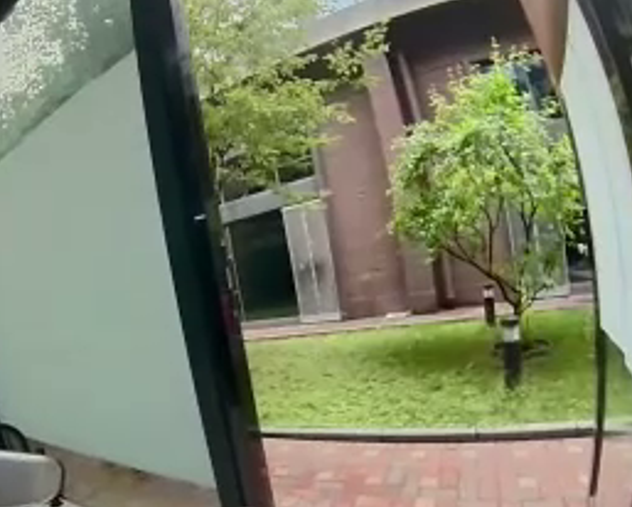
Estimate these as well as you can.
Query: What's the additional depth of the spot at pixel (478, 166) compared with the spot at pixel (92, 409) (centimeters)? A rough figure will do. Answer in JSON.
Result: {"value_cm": 214}
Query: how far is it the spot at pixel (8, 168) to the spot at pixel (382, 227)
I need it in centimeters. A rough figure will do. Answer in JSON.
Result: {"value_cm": 664}
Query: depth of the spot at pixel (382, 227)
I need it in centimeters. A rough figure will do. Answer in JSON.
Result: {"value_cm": 729}
